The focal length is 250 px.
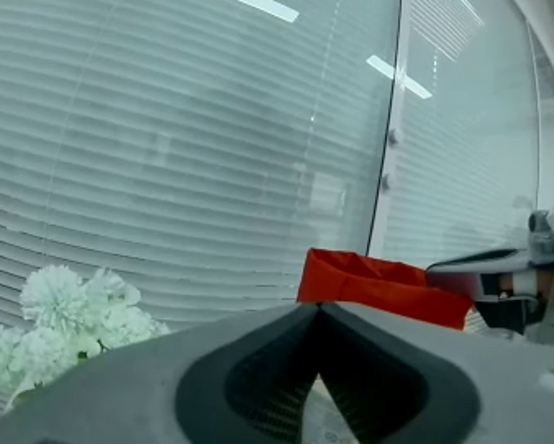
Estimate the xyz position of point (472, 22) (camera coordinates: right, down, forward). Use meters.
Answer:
(0.661, -0.688, 0.516)

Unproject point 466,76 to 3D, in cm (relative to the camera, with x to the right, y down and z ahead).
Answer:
(55.6, -42.9, 52.1)

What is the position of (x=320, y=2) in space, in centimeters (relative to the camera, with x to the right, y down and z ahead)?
(6.9, -42.3, 36.2)

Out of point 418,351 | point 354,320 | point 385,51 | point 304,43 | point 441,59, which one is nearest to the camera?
point 418,351

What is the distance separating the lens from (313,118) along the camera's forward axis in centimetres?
39.6

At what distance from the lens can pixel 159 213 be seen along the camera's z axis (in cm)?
34.3

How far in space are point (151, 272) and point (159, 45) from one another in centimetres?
33.1

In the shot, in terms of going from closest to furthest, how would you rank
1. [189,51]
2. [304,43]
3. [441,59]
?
[189,51] → [304,43] → [441,59]

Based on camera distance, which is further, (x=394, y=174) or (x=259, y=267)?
(x=394, y=174)

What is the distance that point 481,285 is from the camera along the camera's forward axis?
0.167 meters

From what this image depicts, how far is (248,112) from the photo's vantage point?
361mm

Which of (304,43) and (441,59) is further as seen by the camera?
(441,59)

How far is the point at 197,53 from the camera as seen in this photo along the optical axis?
0.321 meters

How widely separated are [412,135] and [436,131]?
0.324 feet

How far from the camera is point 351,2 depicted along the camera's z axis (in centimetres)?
38.0

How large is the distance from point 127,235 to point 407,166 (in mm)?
526

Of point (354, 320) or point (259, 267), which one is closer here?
point (354, 320)

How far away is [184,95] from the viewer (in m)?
0.328

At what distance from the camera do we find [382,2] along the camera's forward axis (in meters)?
0.402

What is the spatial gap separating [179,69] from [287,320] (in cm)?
37.3

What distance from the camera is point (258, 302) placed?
0.408 m

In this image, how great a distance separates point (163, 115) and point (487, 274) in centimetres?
42.2

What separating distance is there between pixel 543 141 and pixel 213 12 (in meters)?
1.612
